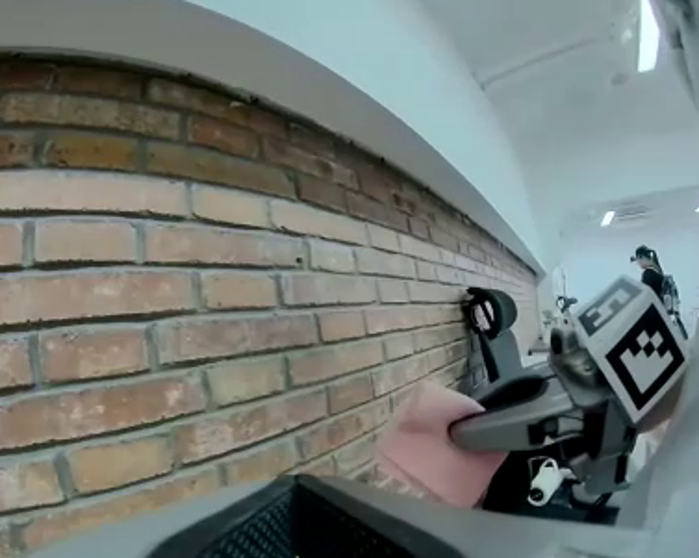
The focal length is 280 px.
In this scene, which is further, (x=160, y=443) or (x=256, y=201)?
(x=256, y=201)

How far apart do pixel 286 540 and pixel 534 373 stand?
257 mm

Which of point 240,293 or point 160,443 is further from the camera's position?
point 240,293

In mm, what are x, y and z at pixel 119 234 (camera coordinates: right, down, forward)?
(-240, -61, 243)

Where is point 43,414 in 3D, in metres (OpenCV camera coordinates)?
(-0.276, 0.110, 0.139)

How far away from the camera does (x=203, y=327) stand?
290 mm

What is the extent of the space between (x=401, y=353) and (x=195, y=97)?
0.595 metres

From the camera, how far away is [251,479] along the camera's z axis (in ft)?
0.920

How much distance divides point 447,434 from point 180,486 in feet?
0.946

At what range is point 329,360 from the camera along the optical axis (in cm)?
43.1

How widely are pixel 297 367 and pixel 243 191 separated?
0.265 metres

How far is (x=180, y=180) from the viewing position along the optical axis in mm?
313

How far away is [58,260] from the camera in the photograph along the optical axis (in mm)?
188

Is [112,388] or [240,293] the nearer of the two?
[112,388]

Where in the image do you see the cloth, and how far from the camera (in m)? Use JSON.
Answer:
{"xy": [429, 440], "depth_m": 0.223}

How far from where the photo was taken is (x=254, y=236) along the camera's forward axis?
0.379 meters

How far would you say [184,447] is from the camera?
9.16 inches

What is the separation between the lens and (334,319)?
1.512ft
